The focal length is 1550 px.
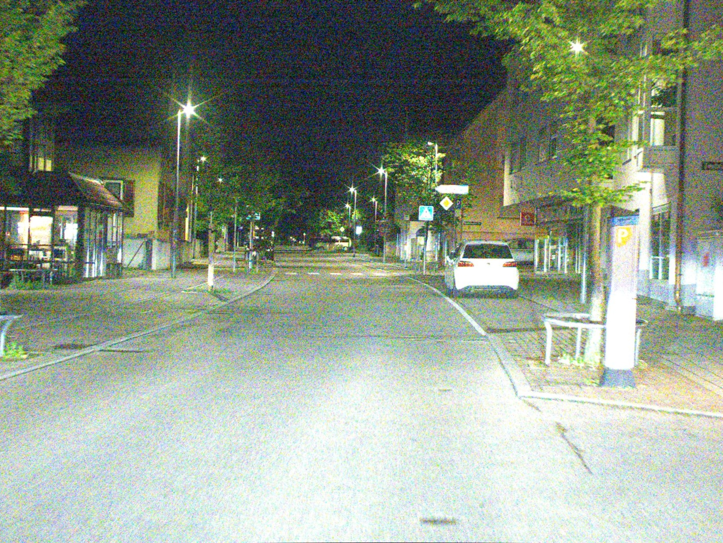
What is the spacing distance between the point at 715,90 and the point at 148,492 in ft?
76.0

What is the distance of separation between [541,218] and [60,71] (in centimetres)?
5135

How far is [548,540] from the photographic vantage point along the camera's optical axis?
27.2 feet

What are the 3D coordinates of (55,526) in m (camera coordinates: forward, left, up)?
(8.49, 1.67, -1.38)

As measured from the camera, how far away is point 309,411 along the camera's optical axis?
14.3 metres

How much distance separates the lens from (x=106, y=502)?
30.8 feet

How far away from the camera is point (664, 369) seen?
1853cm

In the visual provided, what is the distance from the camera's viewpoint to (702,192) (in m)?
30.8

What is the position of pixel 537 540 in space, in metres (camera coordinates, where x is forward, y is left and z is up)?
(8.29, -0.94, -1.43)

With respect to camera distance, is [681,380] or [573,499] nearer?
[573,499]

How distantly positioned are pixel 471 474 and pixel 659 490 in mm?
1349

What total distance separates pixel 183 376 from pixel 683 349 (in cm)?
769

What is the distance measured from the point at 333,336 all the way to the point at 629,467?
14330 millimetres

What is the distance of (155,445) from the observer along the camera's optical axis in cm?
1200

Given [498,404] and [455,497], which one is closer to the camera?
[455,497]

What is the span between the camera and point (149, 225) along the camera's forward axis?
63405 mm

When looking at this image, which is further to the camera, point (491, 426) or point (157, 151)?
point (157, 151)

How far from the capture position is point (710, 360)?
65.1 feet

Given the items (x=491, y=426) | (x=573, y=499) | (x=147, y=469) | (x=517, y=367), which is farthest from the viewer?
(x=517, y=367)

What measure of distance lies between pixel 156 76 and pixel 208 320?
126 feet

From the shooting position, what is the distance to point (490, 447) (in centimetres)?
1195

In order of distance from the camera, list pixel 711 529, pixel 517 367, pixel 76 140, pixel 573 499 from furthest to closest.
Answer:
pixel 76 140, pixel 517 367, pixel 573 499, pixel 711 529

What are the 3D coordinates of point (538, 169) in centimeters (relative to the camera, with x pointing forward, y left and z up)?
(6354, -728, 414)
